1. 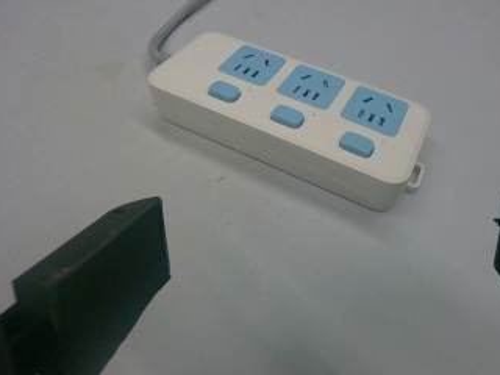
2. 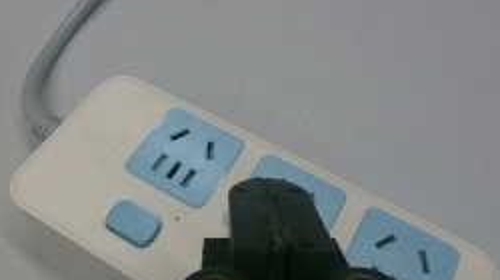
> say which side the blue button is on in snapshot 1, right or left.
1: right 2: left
1
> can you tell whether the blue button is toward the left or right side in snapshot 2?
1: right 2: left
2
